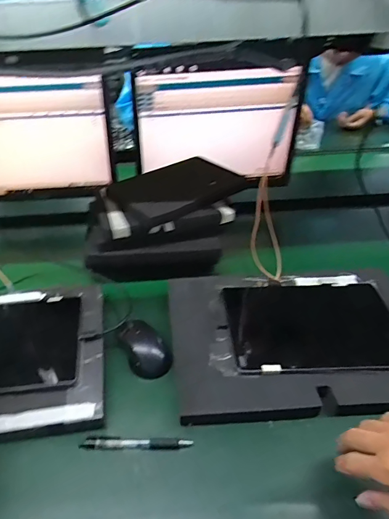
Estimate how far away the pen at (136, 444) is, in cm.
49.7
